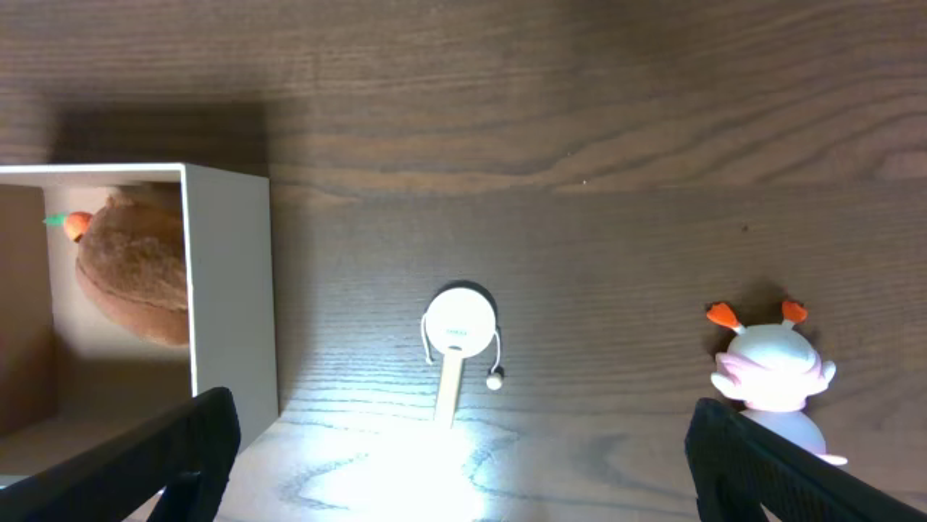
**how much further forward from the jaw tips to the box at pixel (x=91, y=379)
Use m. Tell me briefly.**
Around 0.222 meters forward.

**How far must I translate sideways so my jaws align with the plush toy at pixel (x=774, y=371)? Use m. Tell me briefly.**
Roughly 0.199 meters to the right.

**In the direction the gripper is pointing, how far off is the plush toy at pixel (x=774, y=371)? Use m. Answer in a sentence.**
That'd be 0.169 meters.

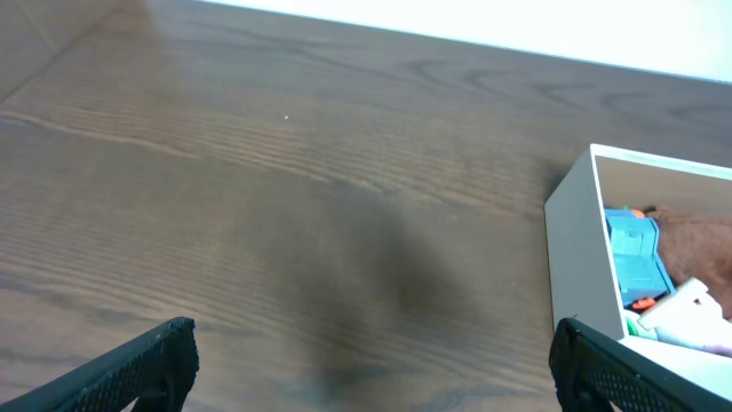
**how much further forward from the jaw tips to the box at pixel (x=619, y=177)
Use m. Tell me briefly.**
Around 0.271 meters forward.

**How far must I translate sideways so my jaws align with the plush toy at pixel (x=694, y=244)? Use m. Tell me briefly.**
Roughly 0.286 meters to the right.

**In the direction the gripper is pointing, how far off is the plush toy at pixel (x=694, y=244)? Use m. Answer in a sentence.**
That'd be 0.205 meters.

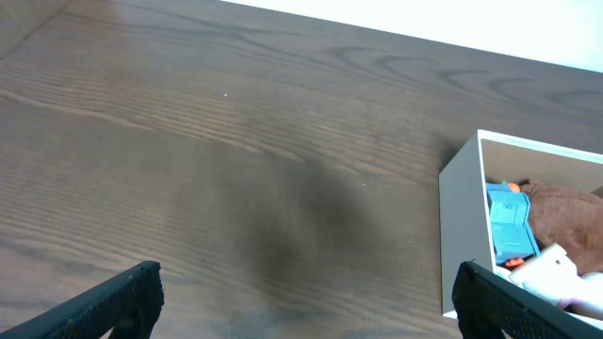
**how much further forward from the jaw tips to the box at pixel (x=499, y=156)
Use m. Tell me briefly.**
Around 0.264 meters forward.

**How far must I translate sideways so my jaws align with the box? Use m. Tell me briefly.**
Roughly 0.235 meters to the right.

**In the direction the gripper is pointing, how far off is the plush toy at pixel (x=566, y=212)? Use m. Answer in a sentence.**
That'd be 0.198 meters.

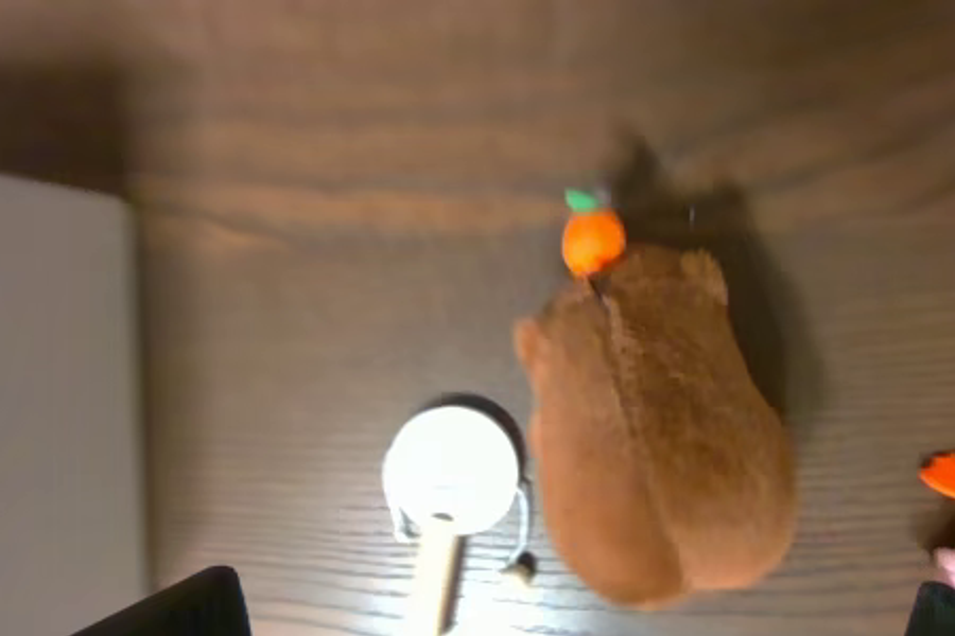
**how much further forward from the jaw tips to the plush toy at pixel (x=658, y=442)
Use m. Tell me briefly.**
Around 0.098 meters forward.

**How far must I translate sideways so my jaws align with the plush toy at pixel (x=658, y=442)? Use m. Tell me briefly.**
Roughly 0.024 meters to the right.

